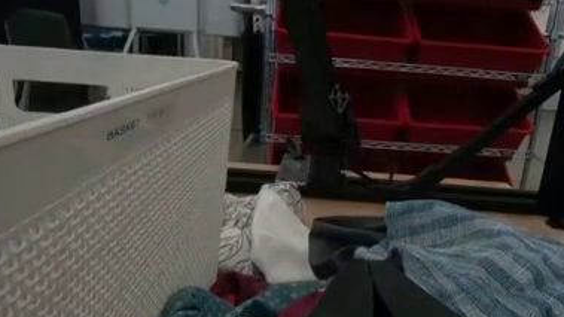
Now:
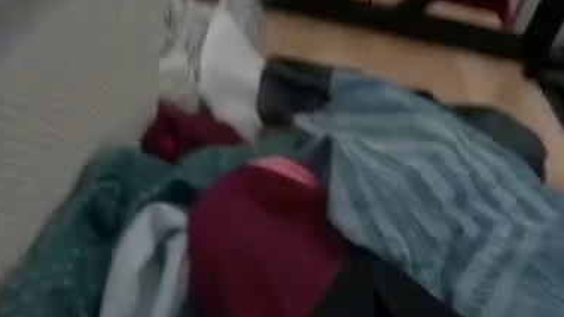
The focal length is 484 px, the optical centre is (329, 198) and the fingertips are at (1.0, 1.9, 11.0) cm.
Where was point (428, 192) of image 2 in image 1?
[506, 276]
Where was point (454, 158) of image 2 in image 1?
[522, 246]
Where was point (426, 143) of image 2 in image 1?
[491, 239]
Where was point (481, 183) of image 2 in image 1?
[555, 268]
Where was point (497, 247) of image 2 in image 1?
out of view
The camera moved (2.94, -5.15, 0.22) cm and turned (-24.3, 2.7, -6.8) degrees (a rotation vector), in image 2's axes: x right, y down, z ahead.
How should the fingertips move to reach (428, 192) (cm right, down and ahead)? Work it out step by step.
Match in image 1: (506, 276)
Lens distortion: small
Without the rotation = (506, 276) rotated by (24.3, -2.7, 6.8) degrees = (484, 87)
Parallax in y = 87 - 192 = -105 px
Pixels from centre = 87 - 198 = -111 px
Depth = (focal length * move down - pixels from centre * move ahead) / parallax = (484 * (-5.15) - (-111) * 0.22) / (-105) = (-2492.6 - (-24.42)) / (-105) = -2468.18 / (-105) = 23.5 cm
Right of the camera = (x - centre x) * depth / focal length = (428 - 329) * 23.5 / 484 = 4.8 cm
Down from the camera = (y - centre y) * depth / focal length = (192 - 198) * 23.5 / 484 = -0.3 cm
From the fingertips = (right, down, depth) - fingertips = (4.8, -0.3, 23.5) - (1.0, 1.9, 11.0) = (3.8, -2.2, 12.5) cm
Between the fingers? no
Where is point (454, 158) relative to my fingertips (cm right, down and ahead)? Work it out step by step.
Match in image 1: (522, 246)
Lens distortion: small
Without the rotation = (522, 246) rotated by (24.3, -2.7, 6.8) degrees = (508, 59)
Parallax in y = 59 - 158 = -99 px
Pixels from centre = 59 - 198 = -139 px
Depth = (focal length * move down - pixels from centre * move ahead) / parallax = (484 * (-5.15) - (-139) * 0.22) / (-99) = (-2492.6 - (-30.58)) / (-99) = -2462.02 / (-99) = 24.9 cm
Right of the camera = (x - centre x) * depth / focal length = (454 - 329) * 24.9 / 484 = 6.4 cm
Down from the camera = (y - centre y) * depth / focal length = (158 - 198) * 24.9 / 484 = -2.1 cm
From the fingertips = (right, down, depth) - fingertips = (6.4, -2.1, 24.9) - (1.0, 1.9, 11.0) = (5.4, -4.0, 13.9) cm
Between the fingers? no
